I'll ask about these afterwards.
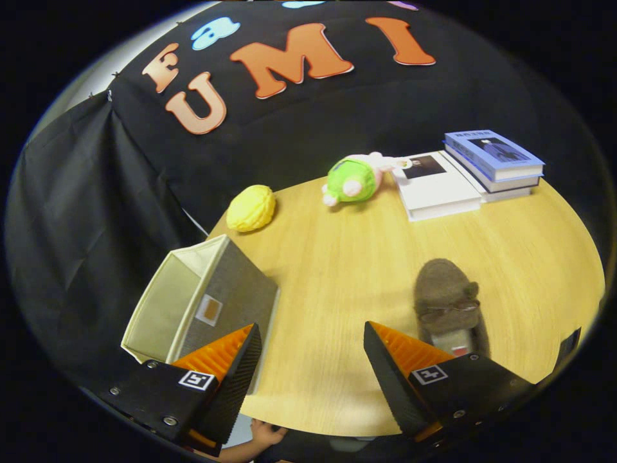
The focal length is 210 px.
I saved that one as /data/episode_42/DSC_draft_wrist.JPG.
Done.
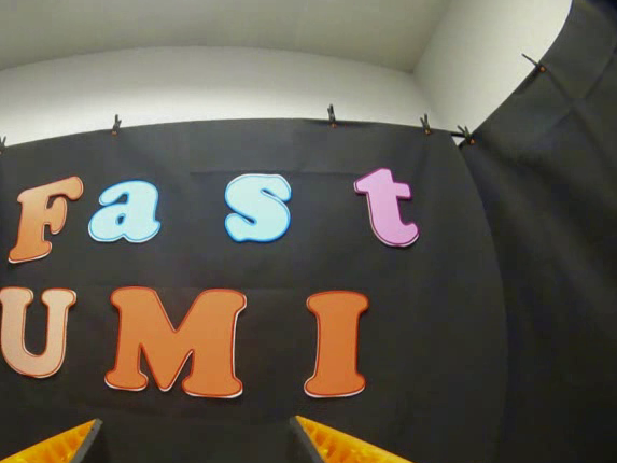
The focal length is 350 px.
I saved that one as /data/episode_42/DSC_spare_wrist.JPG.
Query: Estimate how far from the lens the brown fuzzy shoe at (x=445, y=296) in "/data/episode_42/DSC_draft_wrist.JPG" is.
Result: 191 millimeters
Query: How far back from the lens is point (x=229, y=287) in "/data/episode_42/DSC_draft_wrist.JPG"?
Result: 274 millimeters
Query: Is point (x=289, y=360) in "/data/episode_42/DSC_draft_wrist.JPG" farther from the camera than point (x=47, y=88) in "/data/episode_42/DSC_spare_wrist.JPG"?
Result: Nope
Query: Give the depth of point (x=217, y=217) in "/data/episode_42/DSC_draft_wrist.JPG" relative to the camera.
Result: 1066 millimeters
